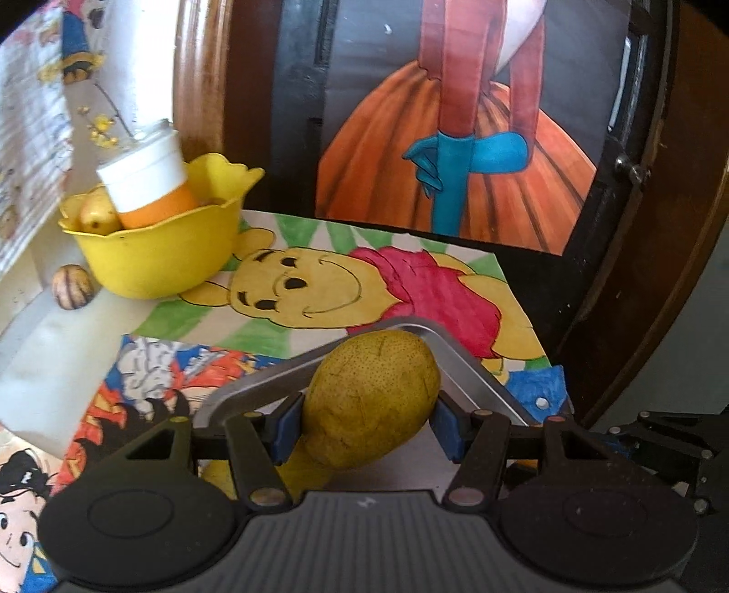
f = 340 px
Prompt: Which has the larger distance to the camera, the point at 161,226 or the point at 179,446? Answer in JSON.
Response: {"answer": "point at 161,226"}

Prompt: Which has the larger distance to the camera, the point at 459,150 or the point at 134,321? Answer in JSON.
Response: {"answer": "point at 459,150"}

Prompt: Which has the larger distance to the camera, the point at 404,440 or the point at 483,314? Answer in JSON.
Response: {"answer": "point at 483,314"}

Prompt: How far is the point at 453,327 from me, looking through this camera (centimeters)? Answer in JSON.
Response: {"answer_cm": 30.6}

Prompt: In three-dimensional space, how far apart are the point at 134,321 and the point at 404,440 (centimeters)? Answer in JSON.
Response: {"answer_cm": 27.5}

